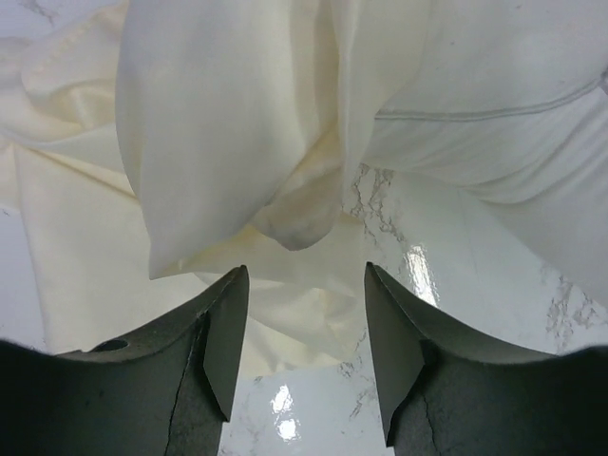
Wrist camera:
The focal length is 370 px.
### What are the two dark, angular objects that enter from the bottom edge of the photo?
Gripper fingers

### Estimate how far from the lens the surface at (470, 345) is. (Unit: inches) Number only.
3.0

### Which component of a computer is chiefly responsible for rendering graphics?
The graphics processing unit (GPU)

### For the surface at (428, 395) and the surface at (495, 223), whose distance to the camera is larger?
surface at (495, 223)

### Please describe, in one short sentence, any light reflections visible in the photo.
Bright reflections of light appear on the glossy surface near the gripper.

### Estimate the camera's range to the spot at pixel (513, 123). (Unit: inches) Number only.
5.9

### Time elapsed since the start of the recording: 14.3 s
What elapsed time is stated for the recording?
14.3 s

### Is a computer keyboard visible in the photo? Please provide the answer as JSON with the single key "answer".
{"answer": "no"}

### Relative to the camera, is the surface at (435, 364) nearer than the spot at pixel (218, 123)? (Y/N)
Y

